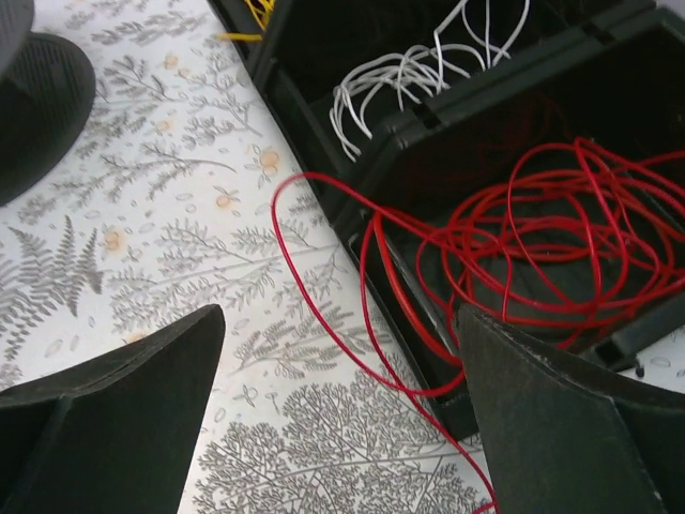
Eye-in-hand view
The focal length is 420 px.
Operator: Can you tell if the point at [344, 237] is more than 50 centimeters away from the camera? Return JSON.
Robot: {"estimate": false}
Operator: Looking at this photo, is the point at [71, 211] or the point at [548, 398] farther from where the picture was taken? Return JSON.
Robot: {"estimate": "point at [71, 211]"}
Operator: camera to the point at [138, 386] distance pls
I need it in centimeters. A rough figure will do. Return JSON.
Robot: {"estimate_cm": 9}
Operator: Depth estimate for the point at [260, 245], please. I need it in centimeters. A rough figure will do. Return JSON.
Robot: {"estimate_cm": 26}
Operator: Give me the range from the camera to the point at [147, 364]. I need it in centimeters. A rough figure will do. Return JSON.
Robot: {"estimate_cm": 9}
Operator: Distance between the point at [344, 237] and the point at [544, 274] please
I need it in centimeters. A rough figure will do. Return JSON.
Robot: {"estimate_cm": 10}
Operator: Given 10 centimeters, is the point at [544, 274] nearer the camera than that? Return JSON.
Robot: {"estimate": false}
